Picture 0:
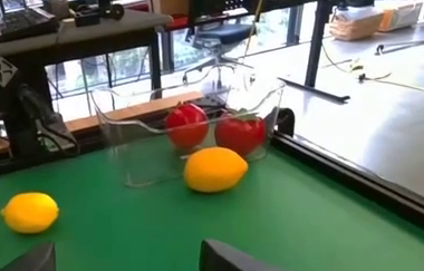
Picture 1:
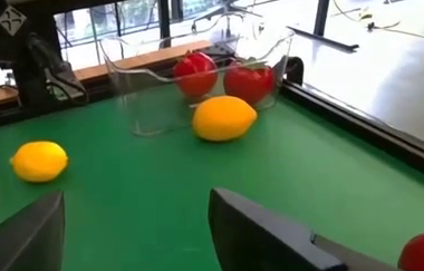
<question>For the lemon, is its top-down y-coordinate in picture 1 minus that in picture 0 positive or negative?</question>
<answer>Negative.</answer>
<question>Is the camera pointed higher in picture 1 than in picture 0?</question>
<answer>No.</answer>
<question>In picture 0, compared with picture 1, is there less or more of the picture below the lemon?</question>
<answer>Less.</answer>
